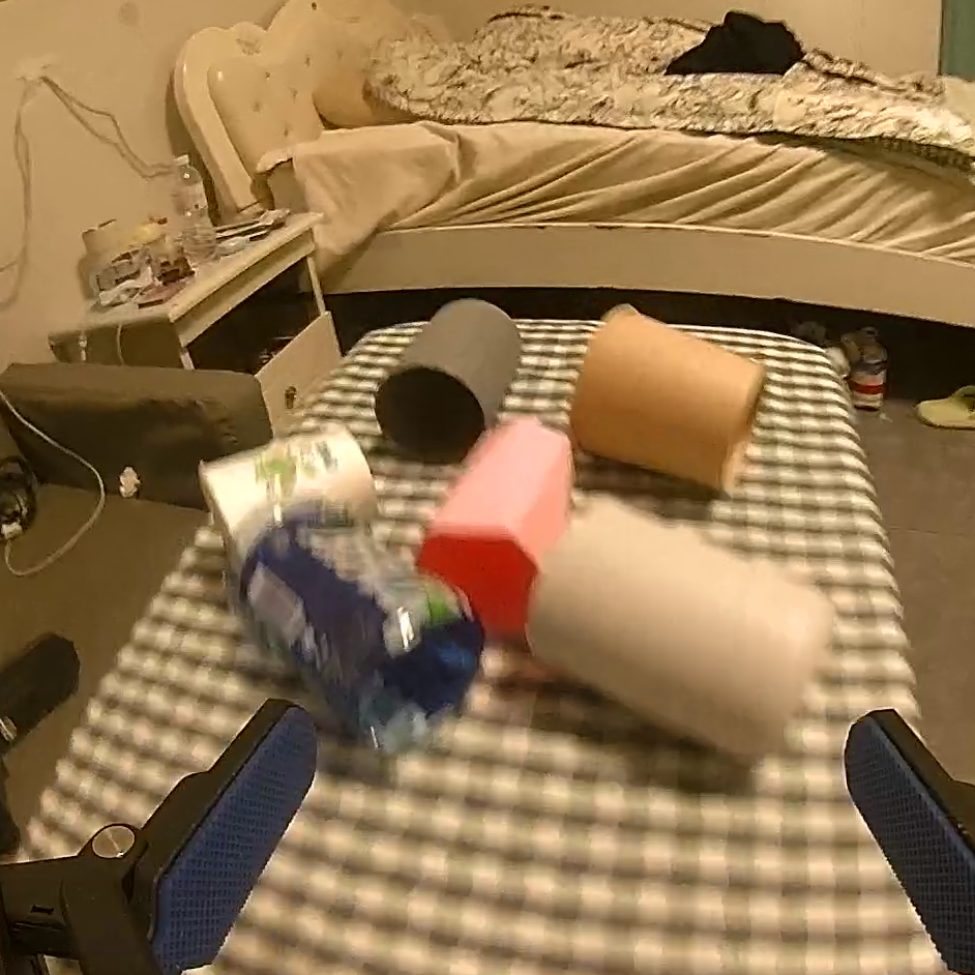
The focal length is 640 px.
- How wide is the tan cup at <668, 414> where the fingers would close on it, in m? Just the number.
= 0.090
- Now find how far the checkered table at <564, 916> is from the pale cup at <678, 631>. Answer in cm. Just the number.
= 10.9
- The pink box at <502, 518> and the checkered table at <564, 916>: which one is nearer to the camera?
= checkered table
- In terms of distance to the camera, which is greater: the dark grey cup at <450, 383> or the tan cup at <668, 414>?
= dark grey cup
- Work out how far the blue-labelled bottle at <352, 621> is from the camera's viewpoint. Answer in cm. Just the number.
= 21.0
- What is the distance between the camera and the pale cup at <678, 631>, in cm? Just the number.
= 21.0
